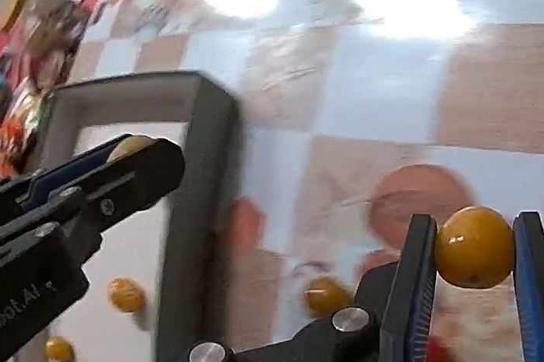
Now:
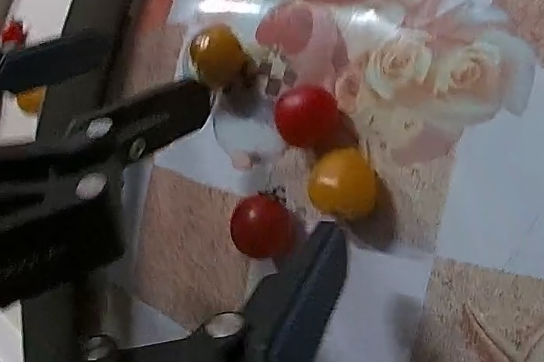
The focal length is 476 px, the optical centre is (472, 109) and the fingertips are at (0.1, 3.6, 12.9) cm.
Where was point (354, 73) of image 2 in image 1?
[454, 318]
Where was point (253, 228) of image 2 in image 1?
out of view
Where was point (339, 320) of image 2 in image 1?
out of view
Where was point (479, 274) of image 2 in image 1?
out of view
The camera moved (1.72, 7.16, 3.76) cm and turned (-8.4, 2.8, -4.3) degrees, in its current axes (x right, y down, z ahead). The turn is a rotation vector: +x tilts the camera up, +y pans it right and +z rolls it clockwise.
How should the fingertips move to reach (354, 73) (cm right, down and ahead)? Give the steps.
Same point in image 1: (454, 318)
Lens distortion: too large to triangulate
Estimated depth ≈ 16.1 cm
Right of the camera = (x − centre x) × depth / focal length = (354 − 472) × 16.1 / 476 = -4.0 cm
Down from the camera = (y − centre y) × depth / focal length = (73 − 109) × 16.1 / 476 = -1.2 cm
From the fingertips = (right, down, depth) − fingertips = (-4.0, -1.2, 16.1) − (0.1, 3.6, 12.9) = (-4.1, -4.8, 3.2) cm
Between the fingers? no
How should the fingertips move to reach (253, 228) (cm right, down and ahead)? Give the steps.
Same point in image 1: out of view, so can't triangulate
Estimated depth ≈ 13.7 cm
Right of the camera ≈ -7.0 cm
Down from the camera ≈ 3.8 cm
From the fingertips = (right, down, depth) − fingertips = (-7.0, 3.8, 13.7) − (0.1, 3.6, 12.9) = (-7.1, 0.2, 0.8) cm
Between the fingers? no
